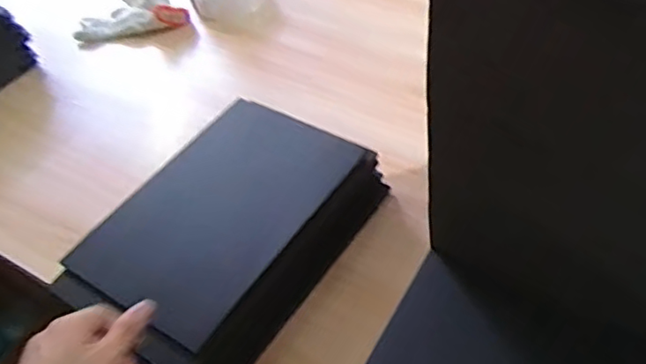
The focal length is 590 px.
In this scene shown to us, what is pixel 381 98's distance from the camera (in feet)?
2.918

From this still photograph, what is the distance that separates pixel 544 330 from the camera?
51.2 centimetres

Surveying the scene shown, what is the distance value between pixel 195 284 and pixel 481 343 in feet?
0.997

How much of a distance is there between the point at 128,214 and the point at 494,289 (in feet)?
1.372

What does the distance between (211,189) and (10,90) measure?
51.8 centimetres

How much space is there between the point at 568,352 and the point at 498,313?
70mm

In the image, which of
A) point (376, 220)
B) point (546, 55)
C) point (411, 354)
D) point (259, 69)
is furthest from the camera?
point (259, 69)

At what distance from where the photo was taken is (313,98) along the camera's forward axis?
910 millimetres

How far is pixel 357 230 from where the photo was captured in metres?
0.715

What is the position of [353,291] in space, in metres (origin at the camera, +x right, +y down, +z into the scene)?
(0.037, 0.126, 0.676)

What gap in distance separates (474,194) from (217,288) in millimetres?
289

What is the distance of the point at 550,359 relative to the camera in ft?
1.658

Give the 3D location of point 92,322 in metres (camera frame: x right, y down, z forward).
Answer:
(-0.194, 0.121, 0.533)

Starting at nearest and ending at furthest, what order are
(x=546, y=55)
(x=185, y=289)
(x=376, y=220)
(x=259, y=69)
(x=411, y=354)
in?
(x=546, y=55) < (x=411, y=354) < (x=185, y=289) < (x=376, y=220) < (x=259, y=69)

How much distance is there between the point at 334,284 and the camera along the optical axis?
680mm

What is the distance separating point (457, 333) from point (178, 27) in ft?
2.462

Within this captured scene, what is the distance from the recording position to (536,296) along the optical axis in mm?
517

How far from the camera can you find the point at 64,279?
26.66 inches

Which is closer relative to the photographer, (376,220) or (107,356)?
(107,356)

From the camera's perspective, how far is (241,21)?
3.472 feet

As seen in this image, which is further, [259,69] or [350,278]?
[259,69]

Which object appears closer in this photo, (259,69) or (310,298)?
(310,298)

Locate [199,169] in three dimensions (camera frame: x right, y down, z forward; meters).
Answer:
(-0.144, -0.014, 0.725)
